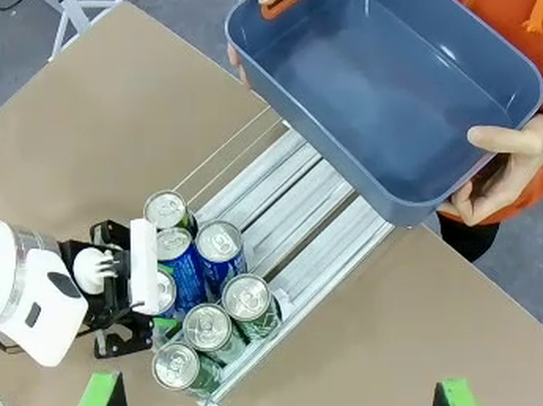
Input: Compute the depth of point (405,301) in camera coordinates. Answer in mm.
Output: 712 mm
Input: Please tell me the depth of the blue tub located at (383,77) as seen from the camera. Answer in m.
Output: 0.609 m
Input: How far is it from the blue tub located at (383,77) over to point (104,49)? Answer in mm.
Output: 554 mm
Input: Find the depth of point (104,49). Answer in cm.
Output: 94.8 cm
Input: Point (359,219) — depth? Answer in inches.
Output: 29.8 in
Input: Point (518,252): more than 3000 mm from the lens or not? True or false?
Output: false
